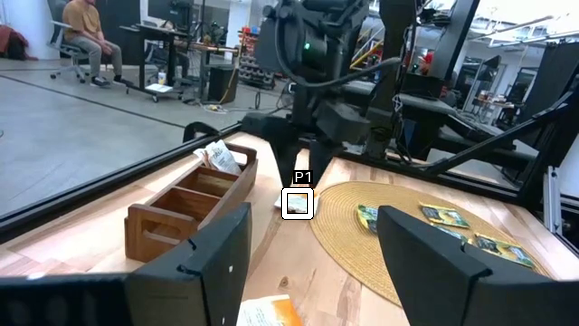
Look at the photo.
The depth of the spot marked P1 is 21 inches.
